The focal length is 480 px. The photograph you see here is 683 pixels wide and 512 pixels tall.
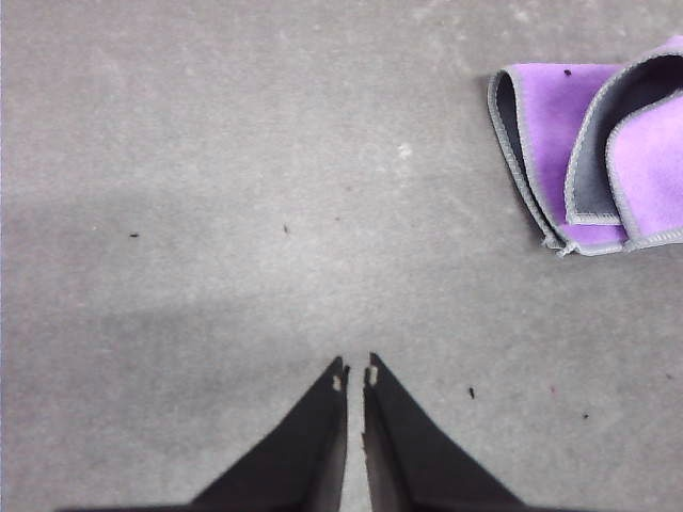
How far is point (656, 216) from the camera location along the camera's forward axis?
276 millimetres

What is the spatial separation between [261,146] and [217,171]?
0.029 metres

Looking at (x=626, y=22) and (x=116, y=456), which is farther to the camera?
(x=626, y=22)

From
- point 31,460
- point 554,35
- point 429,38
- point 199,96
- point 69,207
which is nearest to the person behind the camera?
point 31,460

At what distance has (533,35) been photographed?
0.335 metres

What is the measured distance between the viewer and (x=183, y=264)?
0.239 meters

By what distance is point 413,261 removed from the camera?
26.2 cm

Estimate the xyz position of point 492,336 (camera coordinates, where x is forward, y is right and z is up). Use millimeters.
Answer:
(255, 72, -43)

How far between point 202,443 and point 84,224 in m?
0.119

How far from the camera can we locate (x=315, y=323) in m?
0.241

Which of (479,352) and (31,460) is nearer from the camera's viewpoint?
(31,460)

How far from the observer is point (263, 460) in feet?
0.259

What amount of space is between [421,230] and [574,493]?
5.90 inches

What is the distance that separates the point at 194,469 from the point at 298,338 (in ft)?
0.234

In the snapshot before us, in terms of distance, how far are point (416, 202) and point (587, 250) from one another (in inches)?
3.85

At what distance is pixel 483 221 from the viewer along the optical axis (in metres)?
0.278

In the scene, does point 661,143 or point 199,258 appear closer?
point 199,258

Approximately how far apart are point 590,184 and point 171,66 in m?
0.246

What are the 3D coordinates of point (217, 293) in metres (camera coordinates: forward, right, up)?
(0.237, -0.067, -0.019)

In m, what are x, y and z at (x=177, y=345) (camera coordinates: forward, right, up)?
(0.226, -0.082, -0.042)

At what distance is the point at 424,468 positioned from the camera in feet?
0.253

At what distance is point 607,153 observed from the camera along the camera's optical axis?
0.905 feet

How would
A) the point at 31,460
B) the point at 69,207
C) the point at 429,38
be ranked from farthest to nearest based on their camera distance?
the point at 429,38, the point at 69,207, the point at 31,460
